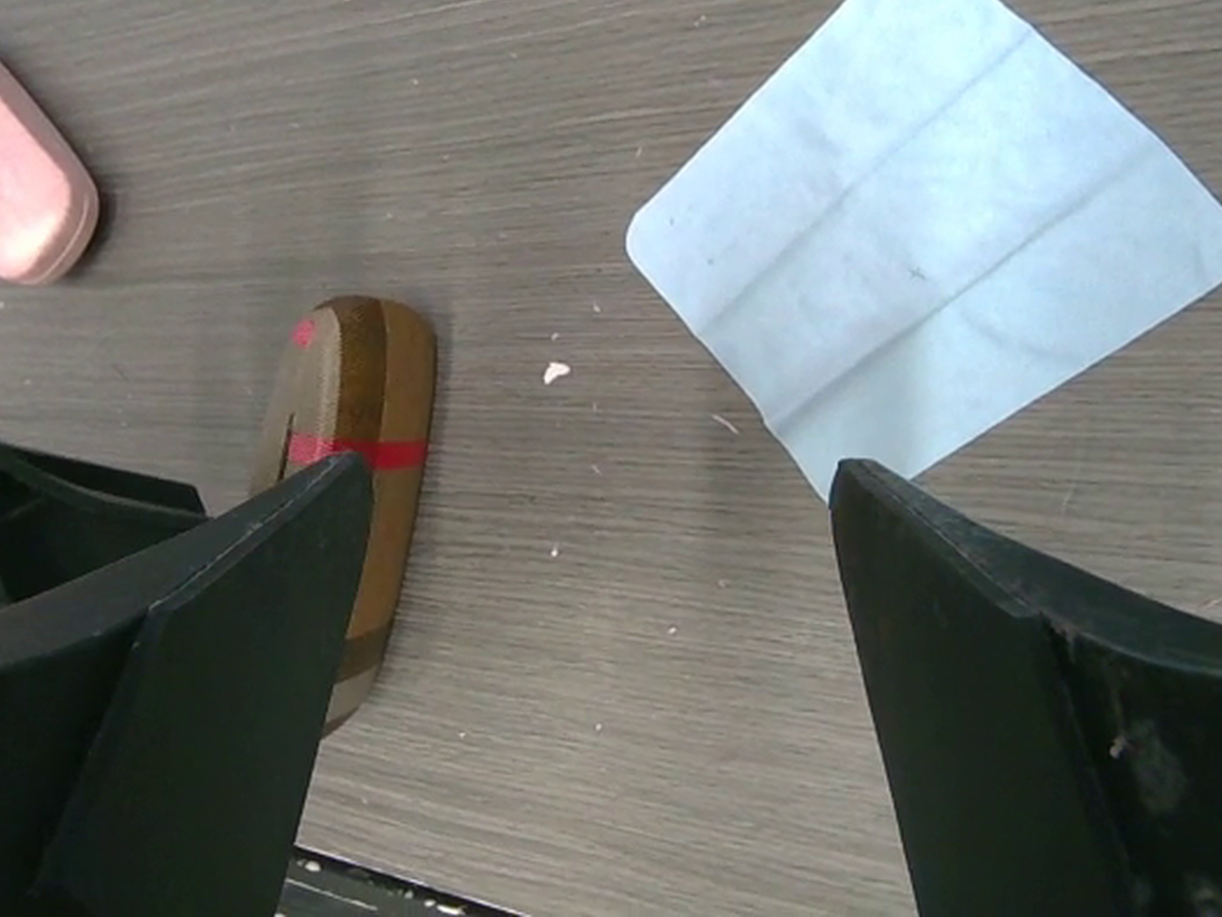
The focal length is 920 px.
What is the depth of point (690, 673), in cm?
29.8
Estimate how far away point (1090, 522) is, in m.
0.253
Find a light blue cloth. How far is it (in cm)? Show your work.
Location: (932, 224)
Edge pixels: (737, 378), (1097, 87)
Span in the image = sqrt((1097 - 737)^2 + (378 - 87)^2) = 463 px
Physical span ≈ 13.4 cm
Distance = focal length * physical span / span in the image = 920 * 13.4 / 463 = 26.6 cm
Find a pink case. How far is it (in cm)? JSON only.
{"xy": [1, 173], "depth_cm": 40.7}
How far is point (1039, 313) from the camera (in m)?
0.262
